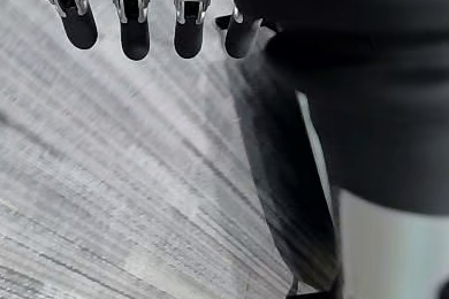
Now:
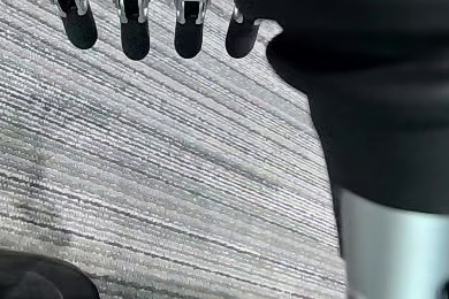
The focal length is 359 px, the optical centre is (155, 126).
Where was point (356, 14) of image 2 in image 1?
on the gripper
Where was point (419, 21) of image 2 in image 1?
on the gripper
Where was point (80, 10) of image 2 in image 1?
on the gripper
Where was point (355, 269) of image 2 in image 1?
on the gripper
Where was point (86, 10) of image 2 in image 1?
on the gripper
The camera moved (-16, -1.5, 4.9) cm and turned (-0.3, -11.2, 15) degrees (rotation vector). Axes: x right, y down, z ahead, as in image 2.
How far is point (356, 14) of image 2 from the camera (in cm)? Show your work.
Same point in image 1: it moves with the camera, so can't triangulate
Depth by eye ≈ 4.9 cm
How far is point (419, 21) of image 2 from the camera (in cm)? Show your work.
Same point in image 1: it moves with the camera, so can't triangulate
Depth by eye ≈ 4.5 cm
